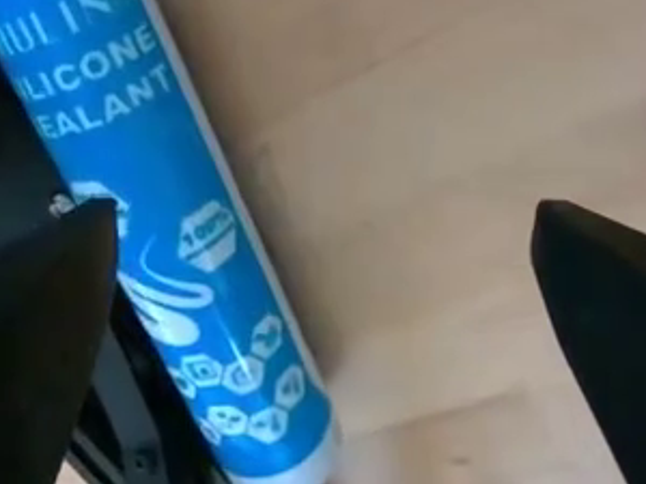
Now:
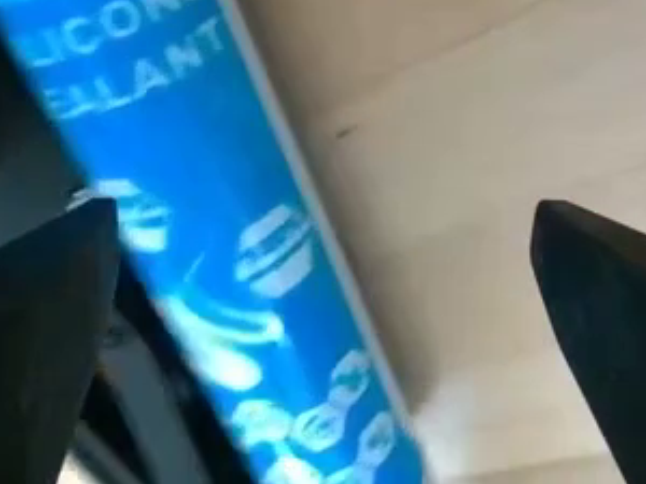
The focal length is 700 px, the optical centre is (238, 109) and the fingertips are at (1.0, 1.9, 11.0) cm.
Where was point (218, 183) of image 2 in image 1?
[166, 185]
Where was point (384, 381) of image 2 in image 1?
[296, 341]
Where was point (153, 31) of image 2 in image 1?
[118, 73]
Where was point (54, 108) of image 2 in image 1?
[45, 129]
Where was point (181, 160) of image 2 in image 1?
[139, 167]
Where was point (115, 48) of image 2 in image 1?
[90, 86]
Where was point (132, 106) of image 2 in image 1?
[103, 128]
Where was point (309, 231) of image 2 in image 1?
[233, 221]
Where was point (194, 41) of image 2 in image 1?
[148, 81]
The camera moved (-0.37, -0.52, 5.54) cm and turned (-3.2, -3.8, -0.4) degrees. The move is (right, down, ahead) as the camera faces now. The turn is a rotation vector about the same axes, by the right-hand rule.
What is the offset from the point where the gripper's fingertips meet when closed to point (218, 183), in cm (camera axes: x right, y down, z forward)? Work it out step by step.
Same point in image 1: (166, 185)
Lens distortion: small
With the camera's turn undone = (166, 185) rotated by (3.2, 3.8, 0.4) degrees = (213, 145)
Shift in y = 145 - 183 = -38 px
Pixels from centre = 145 - 109 = 36 px
Depth = (focal length × move down - pixels from centre × move ahead) / shift = (700 × (-0.52) - 36 × 5.54) / (-38) = (-364 - 199.44) / (-38) = -563.44 / (-38) = 14.8 cm
Right of the camera = (x - centre x) × depth / focal length = (218 - 238) × 14.8 / 700 = -0.4 cm
Down from the camera = (y - centre y) × depth / focal length = (183 - 109) × 14.8 / 700 = 1.6 cm
From the fingertips = (right, down, depth) - fingertips = (-0.4, 1.6, 14.8) - (1.0, 1.9, 11.0) = (-1.4, -0.3, 3.8) cm
Between the fingers? no
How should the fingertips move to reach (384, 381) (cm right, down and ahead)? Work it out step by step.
Same point in image 1: (296, 341)
Lens distortion: small
With the camera's turn undone = (296, 341) rotated by (3.2, 3.8, 0.4) degrees = (340, 300)
Shift in y = 300 - 381 = -81 px
Pixels from centre = 300 - 109 = 191 px
Depth = (focal length × move down - pixels from centre × move ahead) / shift = (700 × (-0.52) - 191 × 5.54) / (-81) = (-364 - 1058.14) / (-81) = -1422.14 / (-81) = 17.6 cm
Right of the camera = (x - centre x) × depth / focal length = (384 - 238) × 17.6 / 700 = 3.7 cm
Down from the camera = (y - centre y) × depth / focal length = (381 - 109) × 17.6 / 700 = 6.8 cm
From the fingertips = (right, down, depth) - fingertips = (3.7, 6.8, 17.6) - (1.0, 1.9, 11.0) = (2.7, 4.9, 6.6) cm
Between the fingers? no
